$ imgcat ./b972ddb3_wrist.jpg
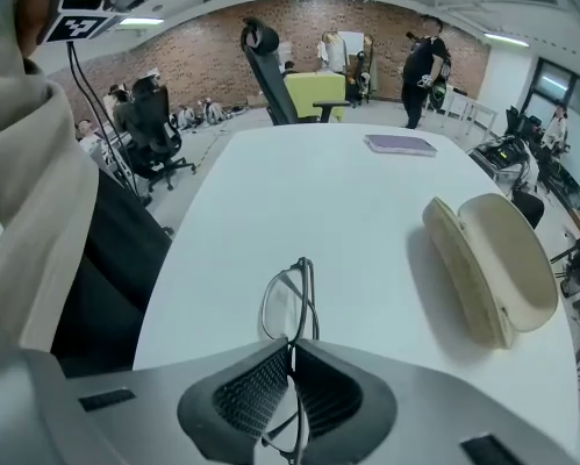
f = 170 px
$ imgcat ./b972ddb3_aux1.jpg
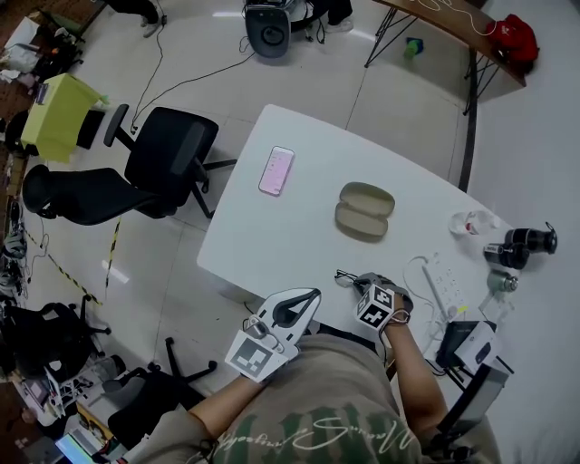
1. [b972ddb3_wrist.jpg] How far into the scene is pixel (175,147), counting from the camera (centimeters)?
169.2 centimeters
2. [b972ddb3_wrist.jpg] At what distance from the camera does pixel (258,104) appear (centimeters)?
361.6 centimeters
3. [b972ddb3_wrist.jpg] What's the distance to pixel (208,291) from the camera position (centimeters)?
16.6 centimeters
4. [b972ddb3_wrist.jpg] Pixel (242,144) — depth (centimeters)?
38.5 centimeters
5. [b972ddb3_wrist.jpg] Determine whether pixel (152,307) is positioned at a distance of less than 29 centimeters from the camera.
yes
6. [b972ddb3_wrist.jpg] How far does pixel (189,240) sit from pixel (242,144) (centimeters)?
27.3 centimeters
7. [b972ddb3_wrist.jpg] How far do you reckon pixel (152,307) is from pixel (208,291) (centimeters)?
7.4 centimeters
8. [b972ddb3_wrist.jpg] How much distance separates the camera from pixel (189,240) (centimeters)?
21.4 centimeters
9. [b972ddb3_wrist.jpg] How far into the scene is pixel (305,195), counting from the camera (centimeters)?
24.5 centimeters
